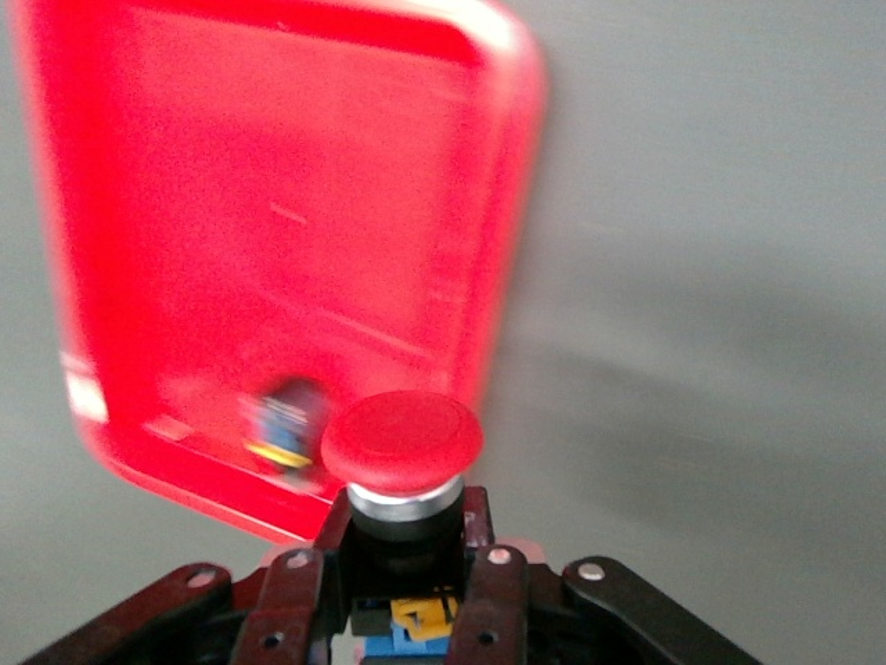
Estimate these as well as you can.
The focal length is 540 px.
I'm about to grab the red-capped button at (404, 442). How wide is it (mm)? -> It measures about 37 millimeters.
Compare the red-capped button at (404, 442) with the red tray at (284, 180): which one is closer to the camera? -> The nearer one is the red-capped button.
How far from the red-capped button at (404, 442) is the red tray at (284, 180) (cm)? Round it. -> Just about 22 centimeters.
